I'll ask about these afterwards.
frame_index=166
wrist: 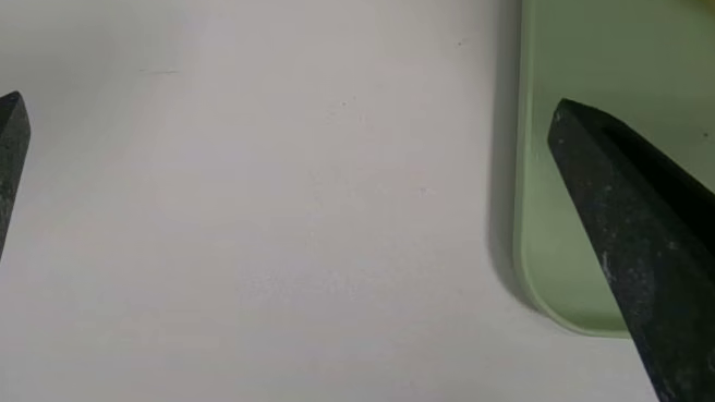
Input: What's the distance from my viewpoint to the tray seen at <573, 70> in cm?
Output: 31.7 centimeters
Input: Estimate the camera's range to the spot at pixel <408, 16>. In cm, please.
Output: 30.2 centimeters
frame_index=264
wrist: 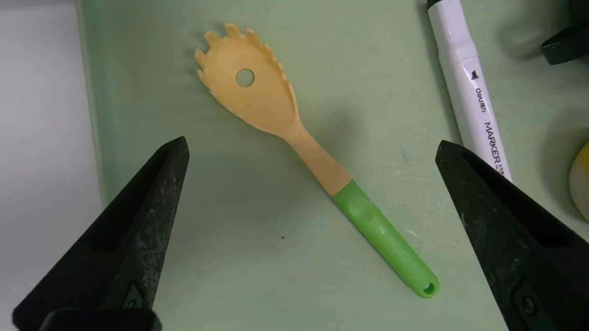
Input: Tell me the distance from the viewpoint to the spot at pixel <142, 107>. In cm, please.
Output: 17.6 centimeters
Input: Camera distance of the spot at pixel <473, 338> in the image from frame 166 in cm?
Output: 30.8 centimeters
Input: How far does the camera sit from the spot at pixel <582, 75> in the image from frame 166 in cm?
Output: 31.8 centimeters
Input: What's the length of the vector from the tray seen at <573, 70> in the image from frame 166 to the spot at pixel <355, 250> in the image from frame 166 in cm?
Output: 12.2 centimeters
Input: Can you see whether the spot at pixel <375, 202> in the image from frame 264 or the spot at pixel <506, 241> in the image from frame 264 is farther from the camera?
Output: The spot at pixel <375, 202> in the image from frame 264
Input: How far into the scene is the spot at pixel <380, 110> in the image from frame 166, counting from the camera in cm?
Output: 29.9 centimeters
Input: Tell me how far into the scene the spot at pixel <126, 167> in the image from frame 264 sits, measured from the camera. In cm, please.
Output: 17.7 centimeters
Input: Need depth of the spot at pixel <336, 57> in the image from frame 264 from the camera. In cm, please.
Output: 17.9 centimeters
